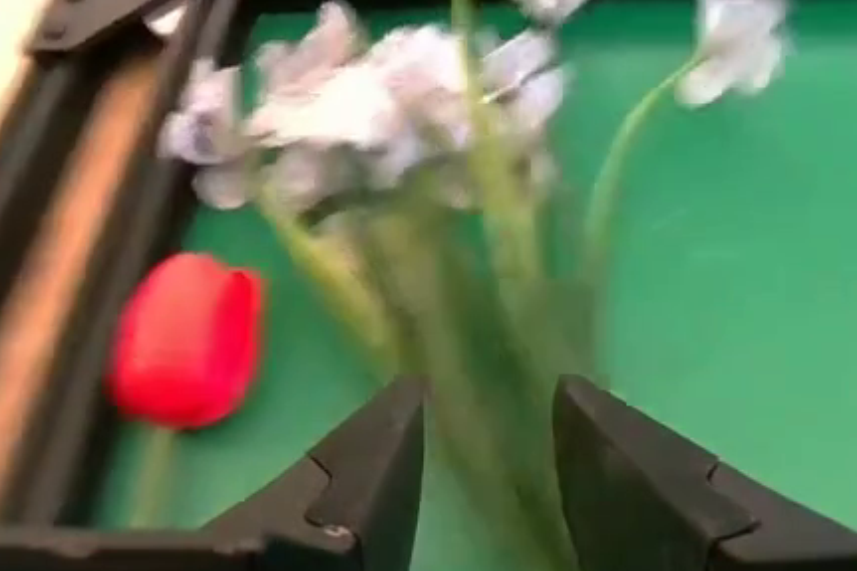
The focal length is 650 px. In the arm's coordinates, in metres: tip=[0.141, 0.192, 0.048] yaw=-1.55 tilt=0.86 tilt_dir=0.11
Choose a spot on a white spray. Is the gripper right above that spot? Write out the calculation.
White spray: at (362, 118)
Going straight down, the gripper lands at: (477, 482)
Offset right in the picture ≈ -0.028 m
Offset up in the picture ≈ 0.106 m
Picture right, in the arm's axes = (cos(yaw), sin(yaw)) = (cos(-1.55), sin(-1.55)) = (0.021, -1.000)
Picture up, in the arm's axes = (-sin(yaw), cos(yaw)) = (1.000, 0.021)
Move = offset right × picture right + offset up × picture up = -0.028 × (0.021, -1.000) + 0.106 × (1.000, 0.021) = (0.105, 0.030) m
Target = tip + move = (0.141, 0.192) + (0.105, 0.030) = (0.246, 0.222) m
Distance to move = √(0.105² + 0.030²) = 0.109 m
Lined up (within 0.02 m)? 0.109 ≥ 0.02, so no
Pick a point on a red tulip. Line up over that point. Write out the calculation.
Red tulip: at (183, 335)
Going straight down, the gripper lands at: (477, 482)
Offset right in the picture ≈ -0.074 m
Offset up in the picture ≈ 0.037 m
Picture right, in the arm's axes = (cos(yaw), sin(yaw)) = (cos(-1.55), sin(-1.55)) = (0.021, -1.000)
Picture up, in the arm's axes = (-sin(yaw), cos(yaw)) = (1.000, 0.021)
Move = offset right × picture right + offset up × picture up = -0.074 × (0.021, -1.000) + 0.037 × (1.000, 0.021) = (0.035, 0.075) m
Target = tip + move = (0.141, 0.192) + (0.035, 0.075) = (0.176, 0.267) m
Distance to move = √(0.035² + 0.075²) = 0.083 m
Lined up already (within 0.02 m)? 0.083 ≥ 0.02, so no
